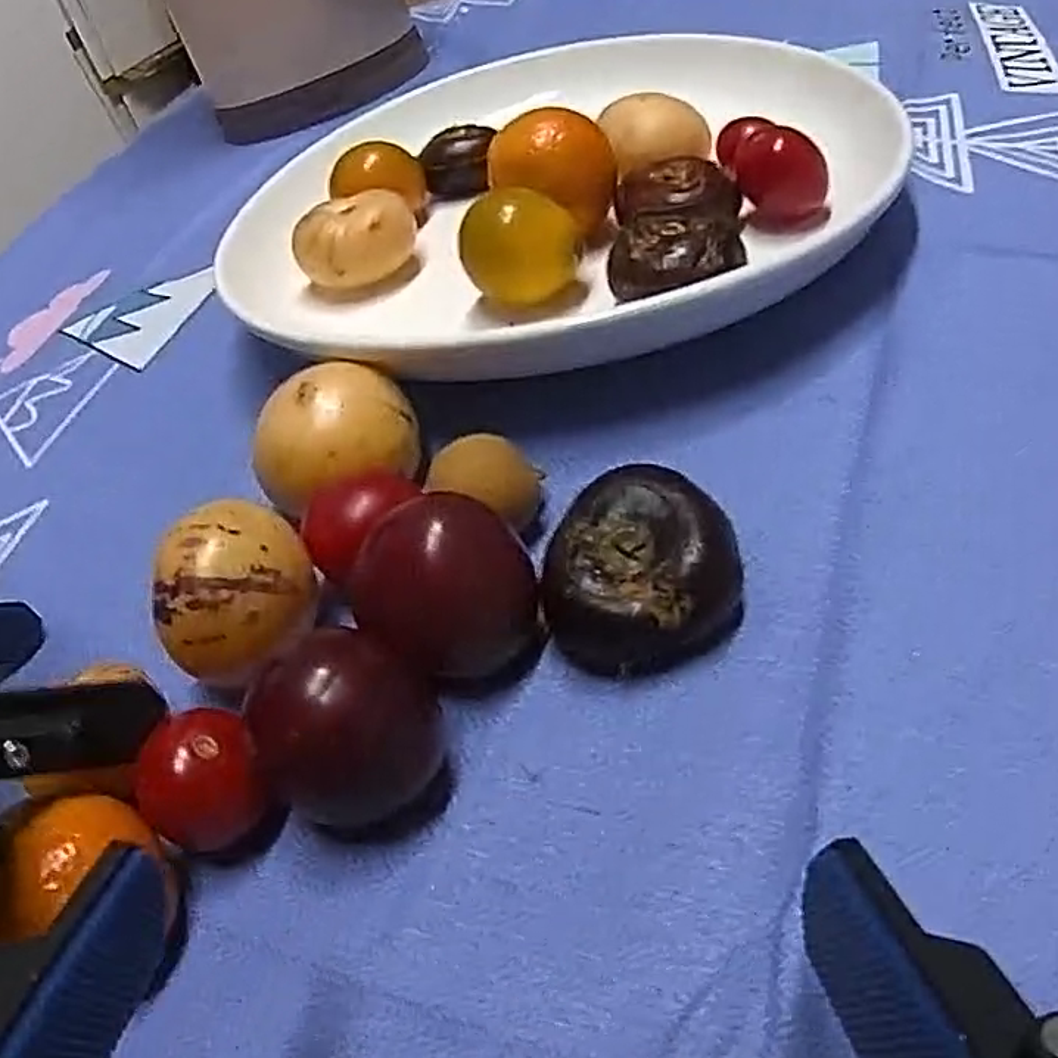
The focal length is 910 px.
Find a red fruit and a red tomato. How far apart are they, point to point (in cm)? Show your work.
Red fruit: pixel (441, 584), depth ≈ 18.1 cm
Red tomato: pixel (204, 797), depth ≈ 17.5 cm
Difference across the image ≈ 6.4 cm
Depth difference = 18.1 - 17.5 = 0.6 cm
Straight-line distance = √(difference across the image² + depth difference²) = √(6.4² + 0.6²) = 6.4 cm
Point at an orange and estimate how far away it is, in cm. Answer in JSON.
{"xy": [556, 152], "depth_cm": 26.6}
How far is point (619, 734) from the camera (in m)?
0.181
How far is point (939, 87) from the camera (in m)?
0.332
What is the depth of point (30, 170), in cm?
130.1
